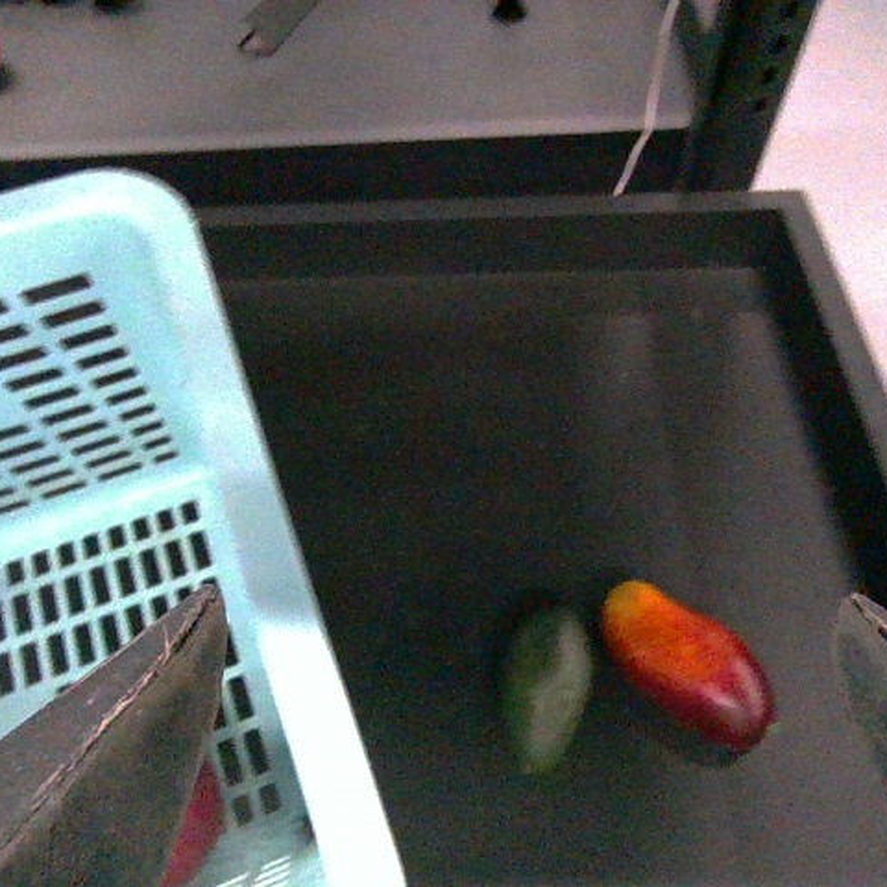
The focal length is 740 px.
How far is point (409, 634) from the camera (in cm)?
50.7
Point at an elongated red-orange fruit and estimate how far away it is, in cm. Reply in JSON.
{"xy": [686, 664], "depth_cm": 45.1}
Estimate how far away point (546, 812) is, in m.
0.441
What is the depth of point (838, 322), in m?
0.580
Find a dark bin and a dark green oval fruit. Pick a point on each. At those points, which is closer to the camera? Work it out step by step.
Dark bin: pixel (839, 370), depth ~ 55.9 cm
Dark green oval fruit: pixel (546, 686), depth ~ 44.9 cm
Compare the depths: 44.9 < 55.9
Closer: dark green oval fruit
